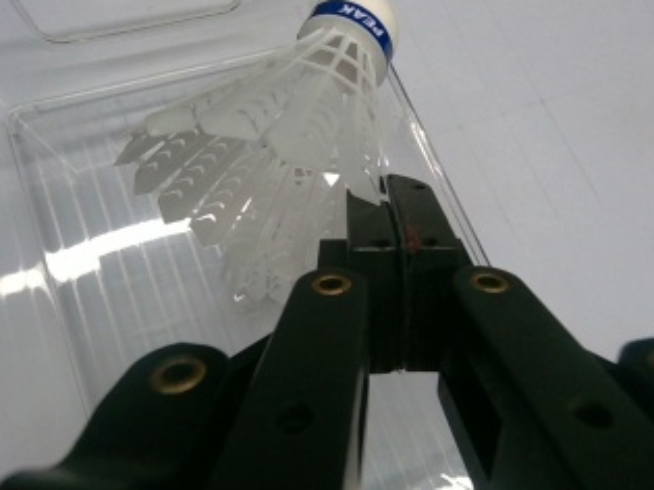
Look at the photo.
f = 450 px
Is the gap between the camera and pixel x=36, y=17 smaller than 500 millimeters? yes
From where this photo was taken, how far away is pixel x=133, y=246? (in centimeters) roughly 21.4 centimeters
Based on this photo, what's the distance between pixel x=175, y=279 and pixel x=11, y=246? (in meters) roughly 0.071 meters
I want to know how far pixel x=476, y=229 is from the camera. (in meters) roughly 0.236 meters
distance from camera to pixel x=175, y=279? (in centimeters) roughly 21.2 centimeters
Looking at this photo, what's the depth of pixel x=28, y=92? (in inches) roughly 9.1 inches
